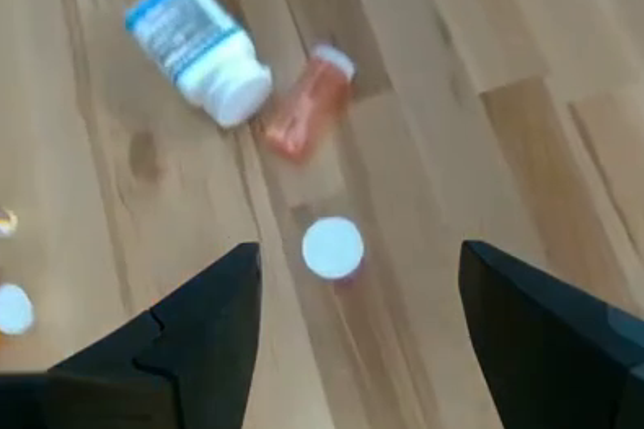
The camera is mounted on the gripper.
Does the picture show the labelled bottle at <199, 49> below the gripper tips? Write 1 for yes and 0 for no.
0
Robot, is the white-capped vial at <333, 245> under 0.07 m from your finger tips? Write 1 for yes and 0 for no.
0
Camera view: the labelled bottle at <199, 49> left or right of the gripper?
left
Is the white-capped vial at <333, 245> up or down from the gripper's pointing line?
down
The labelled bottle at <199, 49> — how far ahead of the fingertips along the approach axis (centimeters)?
19.5
